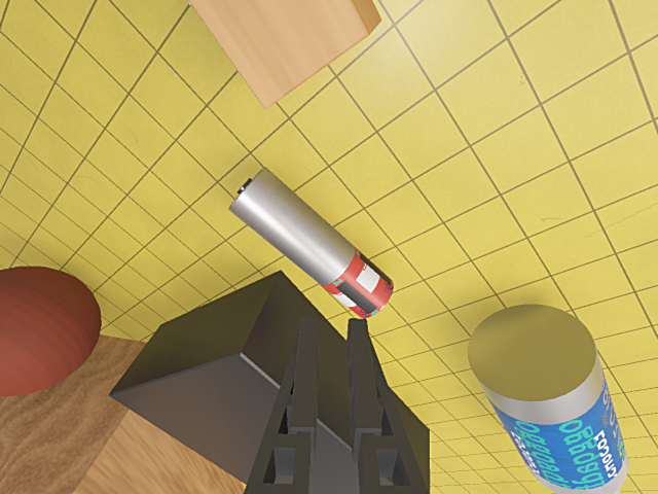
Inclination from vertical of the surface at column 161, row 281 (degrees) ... 90
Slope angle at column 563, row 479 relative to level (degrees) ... 11
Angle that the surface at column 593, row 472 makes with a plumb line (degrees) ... 71
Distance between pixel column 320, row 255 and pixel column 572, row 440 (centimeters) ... 11.3
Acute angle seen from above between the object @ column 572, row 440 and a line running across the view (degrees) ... 58
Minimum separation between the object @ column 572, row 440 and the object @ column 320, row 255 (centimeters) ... 4.0
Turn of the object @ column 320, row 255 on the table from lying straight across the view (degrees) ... 42
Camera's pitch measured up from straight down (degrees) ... 40
